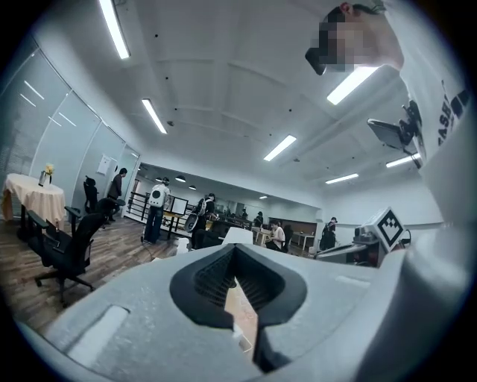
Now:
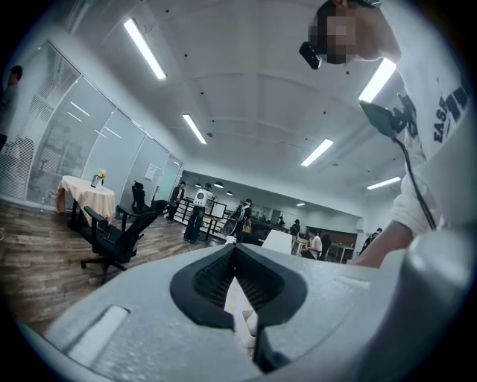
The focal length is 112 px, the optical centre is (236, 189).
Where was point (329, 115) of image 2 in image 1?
[294, 112]
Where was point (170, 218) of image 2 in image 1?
[127, 217]
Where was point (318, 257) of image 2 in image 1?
[283, 247]
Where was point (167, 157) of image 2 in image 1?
[122, 147]
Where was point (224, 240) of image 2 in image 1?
[188, 237]
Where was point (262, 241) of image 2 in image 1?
[222, 238]
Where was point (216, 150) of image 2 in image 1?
[177, 140]
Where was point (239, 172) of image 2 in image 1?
[201, 165]
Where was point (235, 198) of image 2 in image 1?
[197, 193]
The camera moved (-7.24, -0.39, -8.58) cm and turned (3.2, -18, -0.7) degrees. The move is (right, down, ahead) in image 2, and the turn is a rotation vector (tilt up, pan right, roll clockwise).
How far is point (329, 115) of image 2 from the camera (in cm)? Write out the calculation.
In image 1: (294, 112)
Lens distortion: too large to triangulate
Depth ≈ 185.1 cm
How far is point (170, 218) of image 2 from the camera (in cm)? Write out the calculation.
In image 1: (127, 217)
Lens distortion: too large to triangulate
Depth ≈ 413.5 cm
